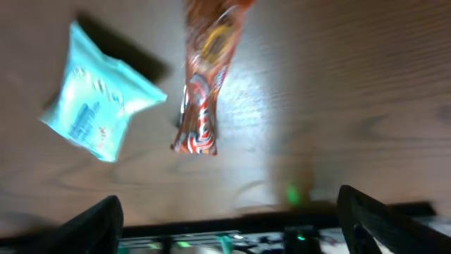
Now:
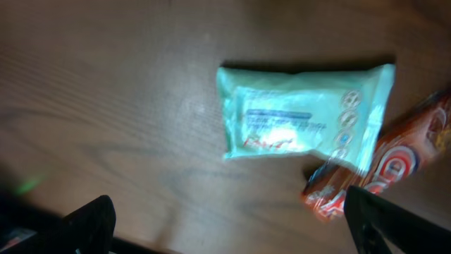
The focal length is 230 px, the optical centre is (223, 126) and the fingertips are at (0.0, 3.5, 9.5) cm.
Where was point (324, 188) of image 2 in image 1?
[179, 136]
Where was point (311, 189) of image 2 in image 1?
[175, 141]
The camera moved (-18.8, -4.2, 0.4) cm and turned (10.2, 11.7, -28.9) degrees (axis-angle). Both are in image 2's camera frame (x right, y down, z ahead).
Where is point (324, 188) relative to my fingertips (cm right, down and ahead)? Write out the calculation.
In image 1: (179, 136)
Lens distortion: small
With the camera's turn undone = (179, 136) rotated by (-10.2, -11.7, 28.9) degrees = (119, 141)
Disparity in x = 119 - 324 = -205 px
Pixels from centre = 119 - 223 = -104 px
Depth = (focal length · move right - pixels from centre · move ahead) / disparity = (230 · (-18.8) - (-104) · 0.4) / (-205) = (-4324 - (-41.6)) / (-205) = -4282.4 / (-205) = 20.9 cm
Right of the camera = (x - centre x) · depth / focal length = (324 - 223) · 20.9 / 230 = 9.2 cm
Down from the camera = (y - centre y) · depth / focal length = (188 - 126) · 20.9 / 230 = 5.6 cm
Offset = (right, down, depth) - fingertips = (9.2, 5.6, 20.9) - (0.0, 3.5, 9.5) = (9.2, 2.1, 11.4) cm
Between the fingers? no
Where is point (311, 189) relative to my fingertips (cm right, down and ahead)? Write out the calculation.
In image 1: (175, 141)
Lens distortion: small
With the camera's turn undone = (175, 141) rotated by (-10.2, -11.7, 28.9) degrees = (111, 144)
Disparity in x = 111 - 311 = -200 px
Pixels from centre = 111 - 223 = -112 px
Depth = (focal length · move right - pixels from centre · move ahead) / disparity = (230 · (-18.8) - (-112) · 0.4) / (-200) = (-4324 - (-44.8)) / (-200) = -4279.2 / (-200) = 21.4 cm
Right of the camera = (x - centre x) · depth / focal length = (311 - 223) · 21.4 / 230 = 8.2 cm
Down from the camera = (y - centre y) · depth / focal length = (189 - 126) · 21.4 / 230 = 5.9 cm
Offset = (right, down, depth) - fingertips = (8.2, 5.9, 21.4) - (0.0, 3.5, 9.5) = (8.2, 2.4, 11.9) cm
Between the fingers? no
